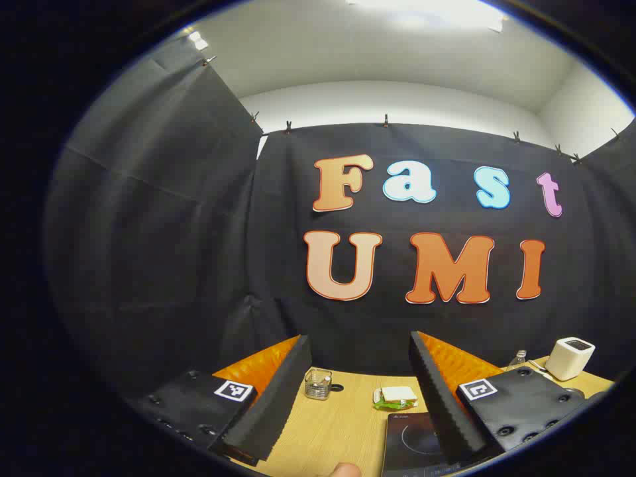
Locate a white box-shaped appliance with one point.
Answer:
[569,358]

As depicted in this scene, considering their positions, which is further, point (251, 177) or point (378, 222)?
point (251, 177)

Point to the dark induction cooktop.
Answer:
(409, 437)

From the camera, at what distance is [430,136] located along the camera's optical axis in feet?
2.843

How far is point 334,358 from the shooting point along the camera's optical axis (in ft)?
2.485

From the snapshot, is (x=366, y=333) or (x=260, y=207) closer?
(x=366, y=333)

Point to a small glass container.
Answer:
(318, 383)

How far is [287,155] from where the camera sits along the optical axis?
1119mm

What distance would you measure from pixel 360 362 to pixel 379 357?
0.281 feet

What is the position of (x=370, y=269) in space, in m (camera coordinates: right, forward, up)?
(0.198, 0.788, -0.136)

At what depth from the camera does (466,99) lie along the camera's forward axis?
37.67 inches

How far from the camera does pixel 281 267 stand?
93.8cm

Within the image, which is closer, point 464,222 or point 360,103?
point 464,222

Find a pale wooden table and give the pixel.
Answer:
(335, 424)

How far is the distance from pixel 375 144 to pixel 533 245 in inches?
37.69

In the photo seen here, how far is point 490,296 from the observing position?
59.6 centimetres

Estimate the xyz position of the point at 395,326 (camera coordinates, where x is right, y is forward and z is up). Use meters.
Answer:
(0.283, 0.701, -0.386)

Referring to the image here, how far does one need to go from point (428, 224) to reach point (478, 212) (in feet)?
0.802

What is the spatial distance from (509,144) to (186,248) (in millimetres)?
1583

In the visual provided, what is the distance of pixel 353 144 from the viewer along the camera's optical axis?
100.4 cm

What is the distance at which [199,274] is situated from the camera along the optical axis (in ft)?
2.055
